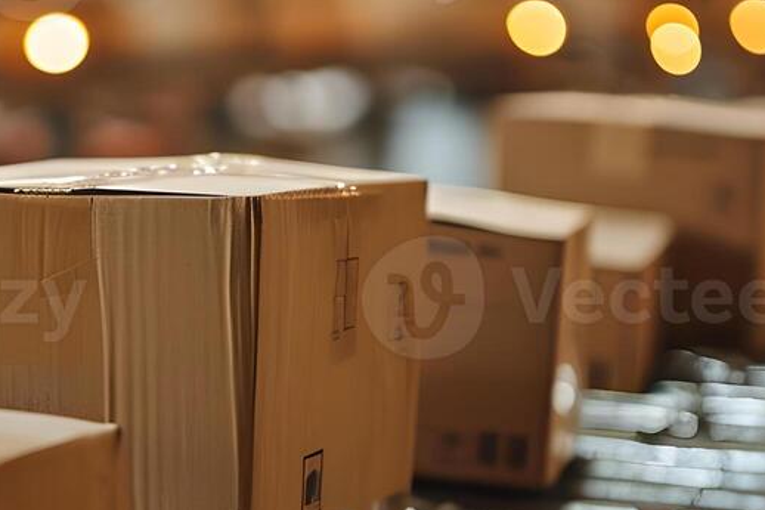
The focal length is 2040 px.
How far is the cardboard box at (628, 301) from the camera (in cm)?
418.8
